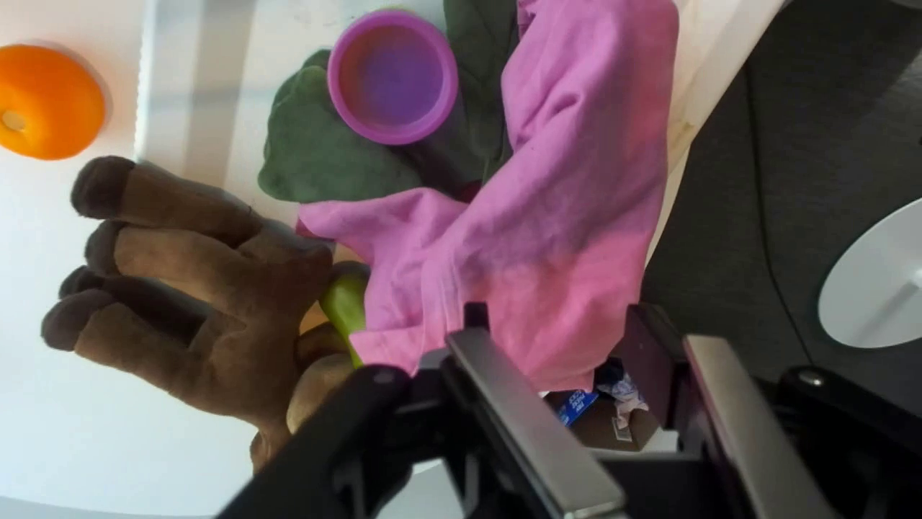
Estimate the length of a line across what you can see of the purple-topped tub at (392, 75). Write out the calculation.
True span: about 5.1 cm
Opposite edges: (334, 106), (450, 48)
Apparent span = sqrt((450 - 334)^2 + (106 - 48)^2) = 130 px
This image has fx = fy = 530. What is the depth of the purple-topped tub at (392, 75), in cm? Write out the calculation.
Distance = focal length * true span / apparent span = 530 * 5.1 / 130 = 20.8 cm
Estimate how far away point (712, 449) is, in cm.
10.2
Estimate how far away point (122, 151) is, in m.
0.409
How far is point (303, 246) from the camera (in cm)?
29.3
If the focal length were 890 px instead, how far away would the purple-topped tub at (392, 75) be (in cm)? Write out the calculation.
Distance = focal length * true span / apparent span = 890 * 5.1 / 130 = 34.9 cm
